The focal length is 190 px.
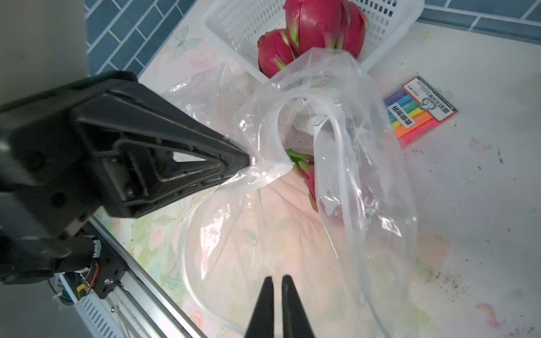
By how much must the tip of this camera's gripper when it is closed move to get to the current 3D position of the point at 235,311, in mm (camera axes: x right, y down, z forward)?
(-66, 167, 229)

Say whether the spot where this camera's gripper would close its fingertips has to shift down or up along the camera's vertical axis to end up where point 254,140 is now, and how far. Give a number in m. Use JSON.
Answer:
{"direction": "up", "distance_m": 0.070}

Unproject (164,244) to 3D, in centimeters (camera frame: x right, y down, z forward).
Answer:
(-22.3, 13.1, 38.9)

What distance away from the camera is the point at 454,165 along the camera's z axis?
31.5 centimetres

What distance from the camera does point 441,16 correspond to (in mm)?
405

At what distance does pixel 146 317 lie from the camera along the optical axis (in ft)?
1.160

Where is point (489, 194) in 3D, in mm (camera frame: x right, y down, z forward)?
(334, 26, 292)

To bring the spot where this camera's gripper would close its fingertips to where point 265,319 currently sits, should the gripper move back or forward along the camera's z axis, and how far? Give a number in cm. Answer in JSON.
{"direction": "back", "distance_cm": 2.8}

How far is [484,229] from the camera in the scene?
0.281 metres

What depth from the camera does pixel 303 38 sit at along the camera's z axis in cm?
29.8

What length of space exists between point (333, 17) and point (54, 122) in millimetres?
329

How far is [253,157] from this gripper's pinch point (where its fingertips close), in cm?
6.6

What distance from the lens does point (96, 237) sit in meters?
0.420

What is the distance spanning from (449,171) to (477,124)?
9.9cm

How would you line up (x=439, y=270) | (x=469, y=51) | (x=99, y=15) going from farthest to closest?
(x=99, y=15), (x=469, y=51), (x=439, y=270)

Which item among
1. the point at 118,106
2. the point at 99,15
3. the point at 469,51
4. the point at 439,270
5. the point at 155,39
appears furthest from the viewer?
the point at 155,39

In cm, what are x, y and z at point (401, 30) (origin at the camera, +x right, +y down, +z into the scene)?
(20.0, -21.1, 29.5)

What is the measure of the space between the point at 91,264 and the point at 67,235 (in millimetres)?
430

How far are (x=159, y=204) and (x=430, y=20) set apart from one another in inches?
24.36

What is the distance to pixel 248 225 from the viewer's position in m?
0.360

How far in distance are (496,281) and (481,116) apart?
247 millimetres

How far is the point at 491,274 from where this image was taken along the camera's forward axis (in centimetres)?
26.4

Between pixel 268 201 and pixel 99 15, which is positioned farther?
pixel 99 15

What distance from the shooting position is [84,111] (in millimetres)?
83

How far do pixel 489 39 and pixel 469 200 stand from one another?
0.312m

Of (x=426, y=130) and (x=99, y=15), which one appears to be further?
(x=99, y=15)

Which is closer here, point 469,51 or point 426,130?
point 426,130
